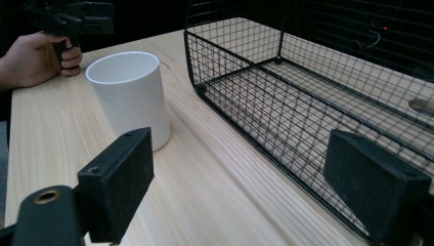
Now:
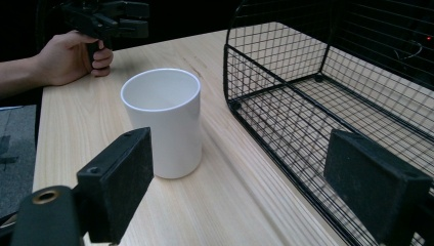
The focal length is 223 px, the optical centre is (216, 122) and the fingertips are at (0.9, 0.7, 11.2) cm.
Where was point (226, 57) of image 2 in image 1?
[187, 43]
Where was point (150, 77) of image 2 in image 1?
[114, 60]
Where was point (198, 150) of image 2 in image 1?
[166, 127]
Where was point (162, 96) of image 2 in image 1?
[122, 73]
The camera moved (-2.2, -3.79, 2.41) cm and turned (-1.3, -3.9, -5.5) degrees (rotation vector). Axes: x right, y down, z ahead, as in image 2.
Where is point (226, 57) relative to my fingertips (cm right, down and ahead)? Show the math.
Same point in image 1: (187, 43)
Lens distortion: small
Corrected for the turn = (187, 43) rotated by (1.3, 3.9, 5.5) degrees = (210, 36)
Shift in y = 36 − 57 = -21 px
Pixels from centre = 36 − 122 = -86 px
Depth = (focal length × move down − pixels from centre × move ahead) ÷ shift = (223 × (-3.79) − (-86) × 2.41) ÷ (-21) = (-845.17 − (-207.26)) ÷ (-21) = -637.91 ÷ (-21) = 30.4 cm
Right of the camera = (x − centre x) × depth ÷ focal length = (226 − 216) × 30.4 ÷ 223 = 1.4 cm
Down from the camera = (y − centre y) × depth ÷ focal length = (57 − 122) × 30.4 ÷ 223 = -8.9 cm
From the fingertips = (right, down, depth) − fingertips = (1.4, -8.9, 30.4) − (0.9, 0.7, 11.2) = (0.5, -9.6, 19.2) cm
Is that point where the fingertips would close? no
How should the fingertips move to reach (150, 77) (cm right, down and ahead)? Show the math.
Same point in image 1: (114, 60)
Lens distortion: small
Corrected for the turn = (114, 60) rotated by (1.3, 3.9, 5.5) degrees = (138, 48)
Shift in y = 48 − 77 = -29 px
Pixels from centre = 48 − 122 = -74 px
Depth = (focal length × move down − pixels from centre × move ahead) ÷ shift = (223 × (-3.79) − (-74) × 2.41) ÷ (-29) = (-845.17 − (-178.34)) ÷ (-29) = -666.83 ÷ (-29) = 23.0 cm
Right of the camera = (x − centre x) × depth ÷ focal length = (150 − 216) × 23.0 ÷ 223 = -6.8 cm
Down from the camera = (y − centre y) × depth ÷ focal length = (77 − 122) × 23.0 ÷ 223 = -4.6 cm
From the fingertips = (right, down, depth) − fingertips = (-6.8, -4.6, 23.0) − (0.9, 0.7, 11.2) = (-7.7, -5.3, 11.8) cm
Is that point where the fingertips would close? no
